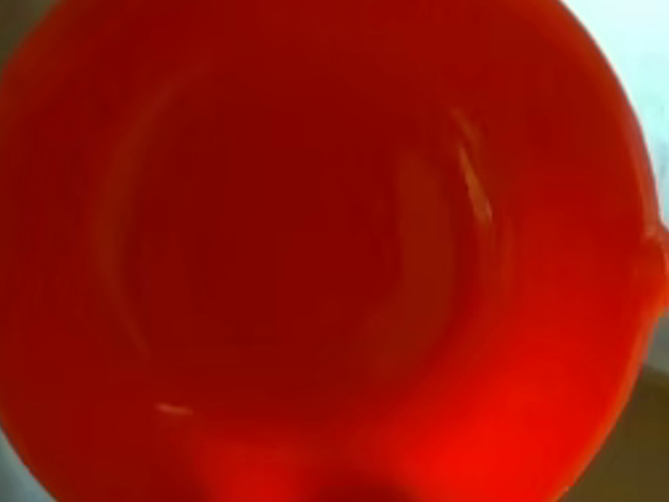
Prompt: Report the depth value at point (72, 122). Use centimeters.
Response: 7.5 centimeters

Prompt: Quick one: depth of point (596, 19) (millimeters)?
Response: 558 millimeters

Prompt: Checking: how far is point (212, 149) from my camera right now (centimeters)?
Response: 7.7 centimeters

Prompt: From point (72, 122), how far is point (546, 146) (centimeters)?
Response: 4.1 centimeters

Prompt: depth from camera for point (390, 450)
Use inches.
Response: 3.1 inches

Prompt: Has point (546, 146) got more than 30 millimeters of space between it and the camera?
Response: yep

